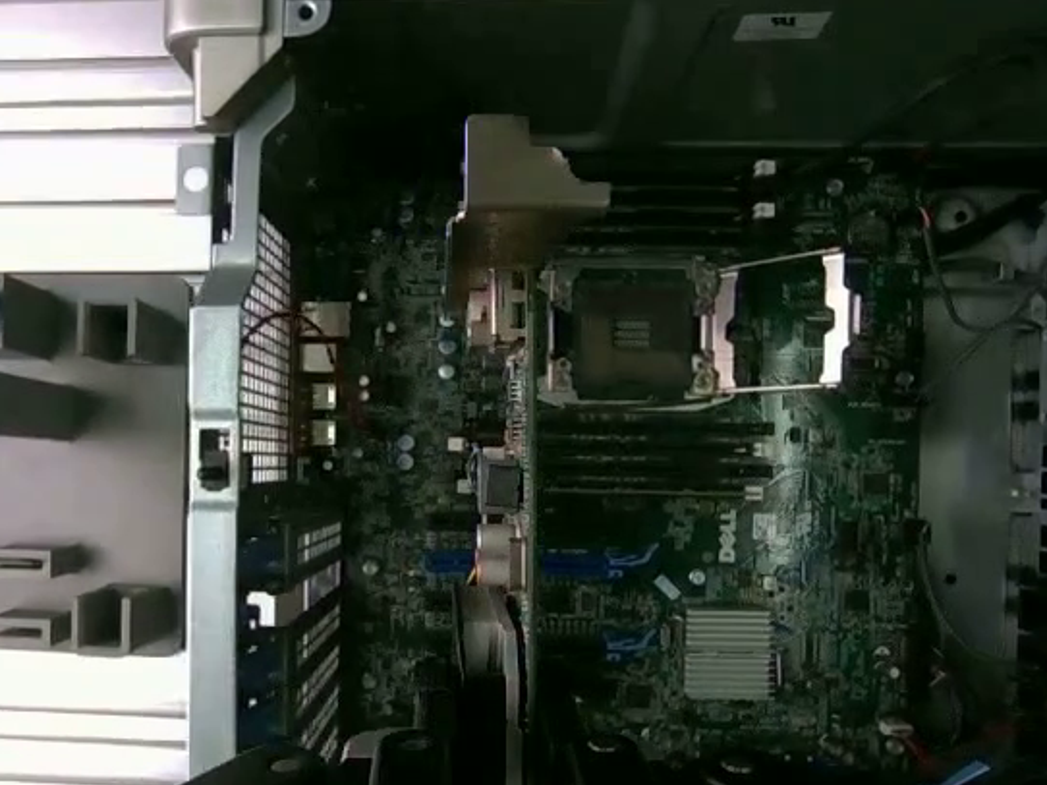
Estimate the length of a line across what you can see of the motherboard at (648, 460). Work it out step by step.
Physical size ≈ 29.6 cm
Endpoints: (325, 455), (916, 465)
Apparent size = √((916 - 325)² + (465 - 455)²) = 591 px
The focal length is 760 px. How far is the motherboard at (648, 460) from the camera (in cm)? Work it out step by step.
Distance = focal length × physical size / apparent size = 760 × 29.6 / 591 = 38.1 cm
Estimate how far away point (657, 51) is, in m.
0.294
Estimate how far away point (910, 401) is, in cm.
37.4
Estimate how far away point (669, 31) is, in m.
0.280
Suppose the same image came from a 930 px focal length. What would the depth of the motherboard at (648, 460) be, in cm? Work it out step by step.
Distance = focal length × physical size / apparent size = 930 × 29.6 / 591 = 46.6 cm
